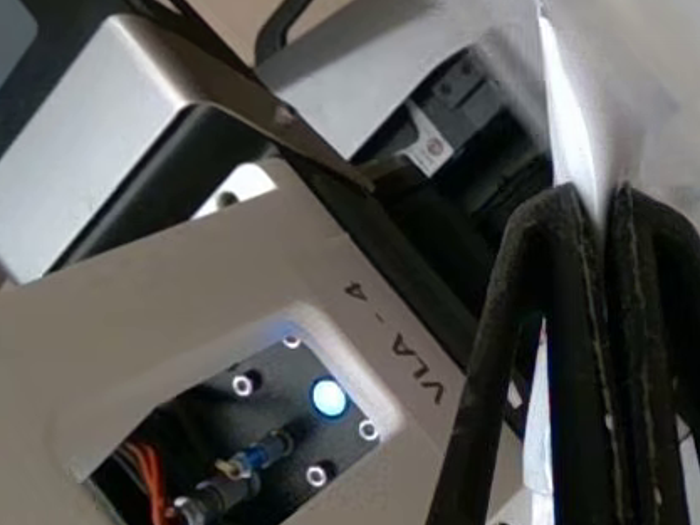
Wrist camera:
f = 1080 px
Operator: Can you tell how much farther the camera is from the surface at (410,46) than from the surface at (170,421)? Use inches. Answer in a sentence.
Robot: Along the optical axis, the surface at (410,46) lies beyond the surface at (170,421) by 12.1 in.
Operator: Which object has the greater depth, the surface at (156,135) or the surface at (368,88)? Answer in a sentence.
Robot: Of the surface at (156,135) and the surface at (368,88), the more distant from the viewpoint is the surface at (368,88).
Operator: How far off is the surface at (170,421) from the surface at (410,46)? Use inches. Answer in a sentence.
Robot: The segment joining the surface at (410,46) and the surface at (170,421) has a length of 16.3 in.
Operator: I'm checking: the surface at (59,121) further than 9 in from the camera?
Robot: yes
Operator: From the camera's viewpoint, is the surface at (32,252) closer in than the surface at (363,62)?
Robot: yes
